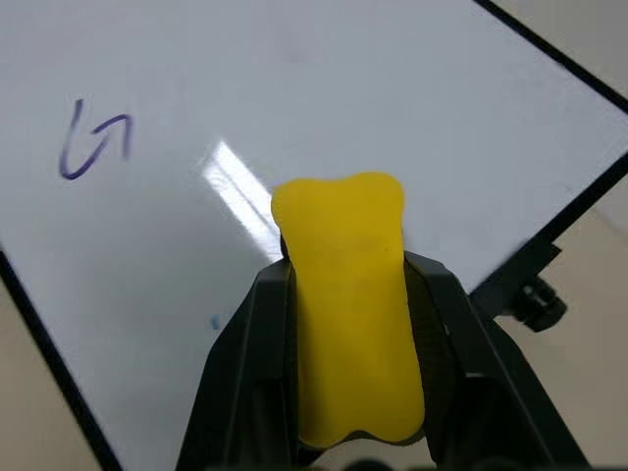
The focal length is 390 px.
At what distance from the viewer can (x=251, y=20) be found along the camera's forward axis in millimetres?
150

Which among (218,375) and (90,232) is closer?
(218,375)

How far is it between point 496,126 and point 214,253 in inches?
4.05

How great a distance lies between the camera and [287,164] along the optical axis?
13.1 cm

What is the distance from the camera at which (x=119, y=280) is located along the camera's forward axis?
0.397 feet

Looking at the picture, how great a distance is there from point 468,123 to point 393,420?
0.327ft

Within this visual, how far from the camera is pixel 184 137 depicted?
136 mm

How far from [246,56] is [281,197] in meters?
0.074

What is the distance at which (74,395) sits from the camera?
4.34 inches

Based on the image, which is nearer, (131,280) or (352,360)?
(352,360)

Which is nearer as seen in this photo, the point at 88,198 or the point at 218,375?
the point at 218,375

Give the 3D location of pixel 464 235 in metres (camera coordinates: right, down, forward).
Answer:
(0.048, 0.000, 0.119)

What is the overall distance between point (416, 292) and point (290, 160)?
0.221 ft

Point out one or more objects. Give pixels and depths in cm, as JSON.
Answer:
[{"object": "eraser", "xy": [347, 305], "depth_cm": 8.8}, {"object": "board", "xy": [293, 88], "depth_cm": 14.0}]

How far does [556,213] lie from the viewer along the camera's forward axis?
119 mm

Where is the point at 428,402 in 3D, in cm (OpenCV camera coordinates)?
(2.4, 3.3, 7.6)

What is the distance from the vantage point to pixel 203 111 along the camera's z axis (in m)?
0.139

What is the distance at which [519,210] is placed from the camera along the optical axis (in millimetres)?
120
